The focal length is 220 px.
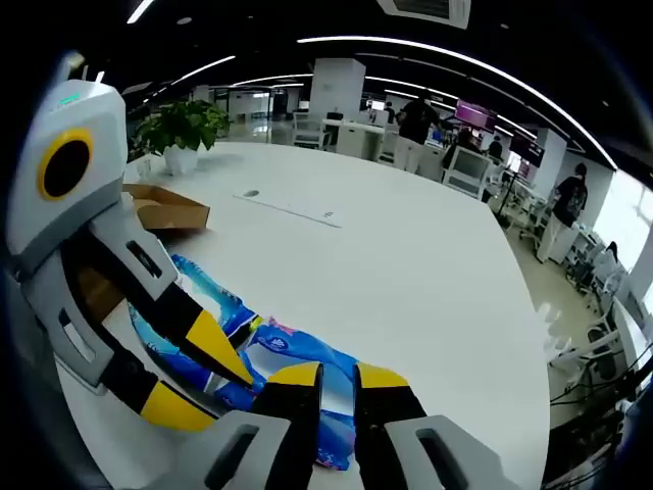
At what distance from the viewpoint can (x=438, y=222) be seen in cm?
50.5

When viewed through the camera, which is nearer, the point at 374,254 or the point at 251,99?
the point at 374,254

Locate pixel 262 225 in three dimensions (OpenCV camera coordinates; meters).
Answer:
(-0.141, -0.071, 0.391)

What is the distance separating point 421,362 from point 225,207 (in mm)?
475

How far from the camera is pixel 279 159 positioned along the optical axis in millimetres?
762

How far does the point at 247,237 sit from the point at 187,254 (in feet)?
0.375

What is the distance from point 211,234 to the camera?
35.1 centimetres

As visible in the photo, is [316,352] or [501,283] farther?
[501,283]

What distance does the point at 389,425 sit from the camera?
53 mm

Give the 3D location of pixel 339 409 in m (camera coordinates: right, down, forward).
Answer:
(0.002, 0.100, 0.122)

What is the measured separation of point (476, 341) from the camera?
9.55 inches

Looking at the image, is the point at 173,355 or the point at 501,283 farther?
the point at 501,283

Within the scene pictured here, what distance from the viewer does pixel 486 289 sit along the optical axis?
1.080ft

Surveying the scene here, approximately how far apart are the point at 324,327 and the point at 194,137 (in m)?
0.761

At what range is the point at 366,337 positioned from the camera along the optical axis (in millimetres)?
240

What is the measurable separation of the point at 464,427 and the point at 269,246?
0.376 meters

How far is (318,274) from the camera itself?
311 millimetres

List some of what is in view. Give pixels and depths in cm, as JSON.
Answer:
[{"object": "bench", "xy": [408, 265], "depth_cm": 35.2}]
